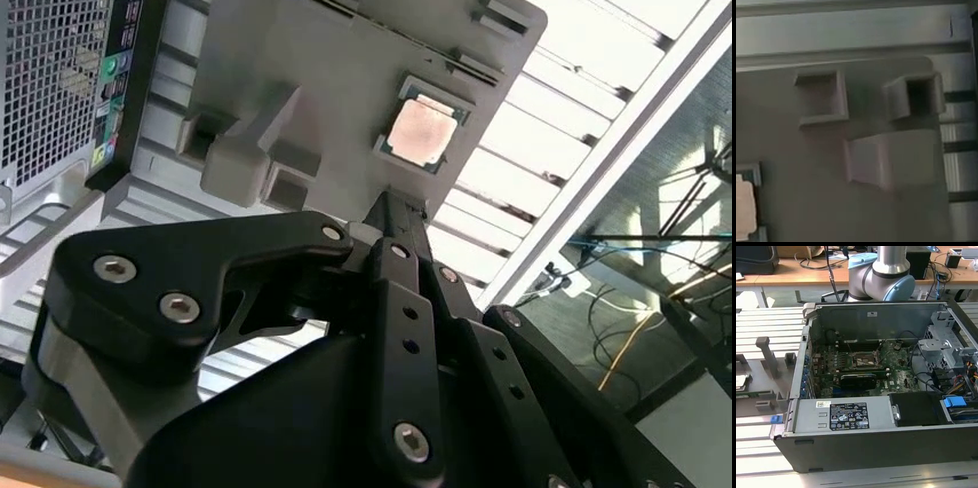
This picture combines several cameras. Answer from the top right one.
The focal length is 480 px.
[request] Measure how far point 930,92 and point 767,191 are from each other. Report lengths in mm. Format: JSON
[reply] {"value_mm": 141}
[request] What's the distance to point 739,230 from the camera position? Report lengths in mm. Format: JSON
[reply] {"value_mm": 340}
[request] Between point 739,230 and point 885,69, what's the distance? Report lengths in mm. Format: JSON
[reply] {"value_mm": 166}
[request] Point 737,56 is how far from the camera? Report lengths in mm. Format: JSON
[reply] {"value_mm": 369}
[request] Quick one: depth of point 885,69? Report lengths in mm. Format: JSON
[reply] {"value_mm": 384}
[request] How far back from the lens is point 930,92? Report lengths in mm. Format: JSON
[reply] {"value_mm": 360}
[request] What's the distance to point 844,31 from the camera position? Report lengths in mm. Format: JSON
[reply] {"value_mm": 386}
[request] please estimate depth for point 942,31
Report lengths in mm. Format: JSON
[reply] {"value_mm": 401}
